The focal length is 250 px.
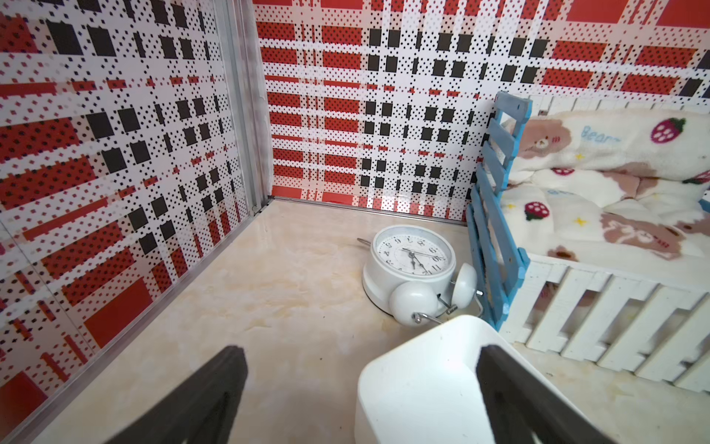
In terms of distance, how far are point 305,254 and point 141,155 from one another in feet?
0.747

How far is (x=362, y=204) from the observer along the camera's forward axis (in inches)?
21.20

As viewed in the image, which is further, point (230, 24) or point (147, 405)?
point (230, 24)

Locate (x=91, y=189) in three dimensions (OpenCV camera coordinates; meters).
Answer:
(-0.270, -0.028, 0.250)

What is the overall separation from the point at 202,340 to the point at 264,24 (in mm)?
453

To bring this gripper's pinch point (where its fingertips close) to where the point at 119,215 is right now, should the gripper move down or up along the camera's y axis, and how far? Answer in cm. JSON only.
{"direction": "up", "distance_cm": 5.5}

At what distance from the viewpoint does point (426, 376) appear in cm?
22.5

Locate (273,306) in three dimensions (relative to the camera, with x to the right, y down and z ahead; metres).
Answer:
(-0.097, 0.093, 0.285)

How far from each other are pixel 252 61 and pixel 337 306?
1.353 feet

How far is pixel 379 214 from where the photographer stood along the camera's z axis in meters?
0.475

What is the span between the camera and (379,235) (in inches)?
12.52

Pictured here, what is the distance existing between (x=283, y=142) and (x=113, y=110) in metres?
0.278

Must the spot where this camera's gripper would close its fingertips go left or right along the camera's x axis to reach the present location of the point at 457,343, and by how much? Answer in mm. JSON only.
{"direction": "right", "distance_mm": 89}

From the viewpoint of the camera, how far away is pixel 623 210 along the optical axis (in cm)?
33.4

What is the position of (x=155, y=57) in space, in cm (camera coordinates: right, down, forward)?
(-24.1, -18.0, 29.4)

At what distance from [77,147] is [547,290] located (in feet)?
1.508

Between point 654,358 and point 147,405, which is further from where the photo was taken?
point 654,358

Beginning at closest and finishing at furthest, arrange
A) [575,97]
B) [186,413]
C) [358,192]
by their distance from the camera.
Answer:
[186,413] → [575,97] → [358,192]

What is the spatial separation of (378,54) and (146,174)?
0.371m

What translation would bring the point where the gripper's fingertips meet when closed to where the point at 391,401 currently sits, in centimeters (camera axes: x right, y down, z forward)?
(2.7, 9.2, 11.4)

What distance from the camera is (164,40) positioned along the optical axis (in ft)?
0.988

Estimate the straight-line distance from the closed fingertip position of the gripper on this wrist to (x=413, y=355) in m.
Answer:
0.116

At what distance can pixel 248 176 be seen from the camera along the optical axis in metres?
0.498

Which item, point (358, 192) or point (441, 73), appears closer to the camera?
point (441, 73)

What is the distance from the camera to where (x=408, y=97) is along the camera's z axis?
0.438m

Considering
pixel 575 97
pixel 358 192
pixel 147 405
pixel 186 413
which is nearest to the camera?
pixel 186 413

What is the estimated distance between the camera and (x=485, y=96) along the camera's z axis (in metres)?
0.417
